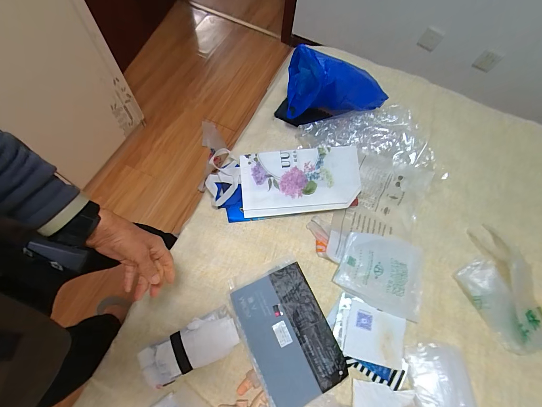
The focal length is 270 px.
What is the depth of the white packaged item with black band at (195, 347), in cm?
57.8
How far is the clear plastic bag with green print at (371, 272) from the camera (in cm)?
66.4
